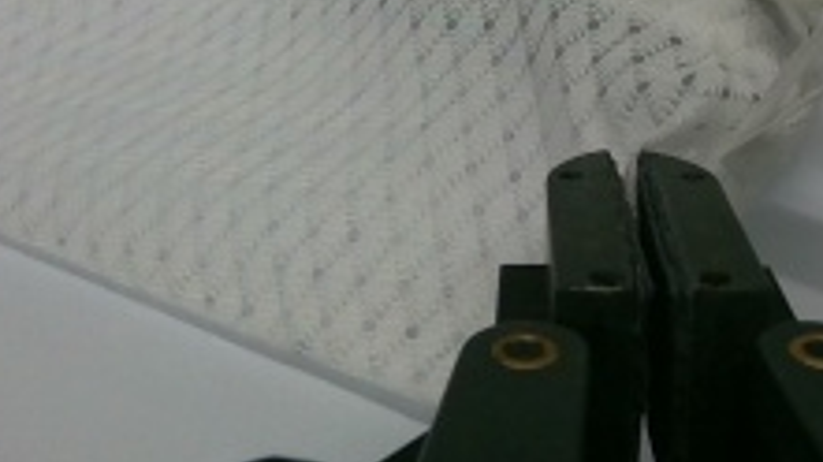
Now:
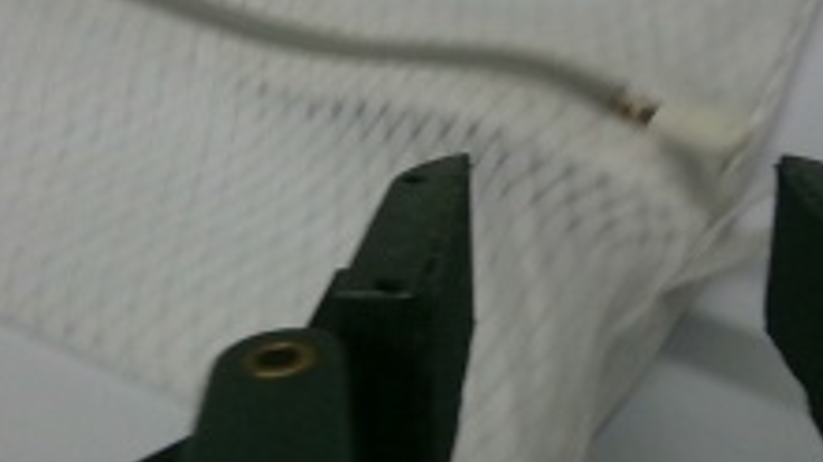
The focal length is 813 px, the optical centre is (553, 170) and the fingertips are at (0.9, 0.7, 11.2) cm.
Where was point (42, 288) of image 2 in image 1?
[32, 193]
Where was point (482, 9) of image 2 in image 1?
out of view
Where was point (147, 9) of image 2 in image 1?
out of view
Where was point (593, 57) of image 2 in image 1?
out of view
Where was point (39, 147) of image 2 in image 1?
[21, 37]
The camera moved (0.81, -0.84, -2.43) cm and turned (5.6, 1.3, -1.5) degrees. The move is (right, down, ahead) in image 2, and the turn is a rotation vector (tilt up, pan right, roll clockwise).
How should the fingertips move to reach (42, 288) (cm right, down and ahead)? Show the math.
In image 1: (32, 193)
Lens distortion: small
Corrected for the turn = (32, 193) rotated by (-5.6, -1.3, 1.5) degrees = (0, 260)
Parallax in x = 0 - 42 = -42 px
Pixels from centre = 0 - 553 = -553 px
Depth = (focal length · move right - pixels from centre · move ahead) / parallax = (813 · 0.81 - (-553) · (-2.43)) / (-42) = (658.53 - 1343.79) / (-42) = -685.26 / (-42) = 16.3 cm
Right of the camera = (x - centre x) · depth / focal length = (42 - 553) · 16.3 / 813 = -10.2 cm
Down from the camera = (y - centre y) · depth / focal length = (288 - 170) · 16.3 / 813 = 2.4 cm
From the fingertips = (right, down, depth) - fingertips = (-10.2, 2.4, 16.3) - (0.9, 0.7, 11.2) = (-11.1, 1.7, 5.1) cm
Is that point where the fingertips would close? no
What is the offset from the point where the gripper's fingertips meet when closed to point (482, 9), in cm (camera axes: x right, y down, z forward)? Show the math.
In image 1: out of view, so can't triangulate
Depth by eye ≈ 20.3 cm
Right of the camera = (x - centre x) · depth / focal length = (482 - 553) · 20.3 / 813 = -1.8 cm
Down from the camera = (y - centre y) · depth / focal length = (9 - 170) · 20.3 / 813 = -4.0 cm
From the fingertips = (right, down, depth) - fingertips = (-1.8, -4.0, 20.3) - (0.9, 0.7, 11.2) = (-2.7, -4.7, 9.1) cm
Is that point where the fingertips would close? no
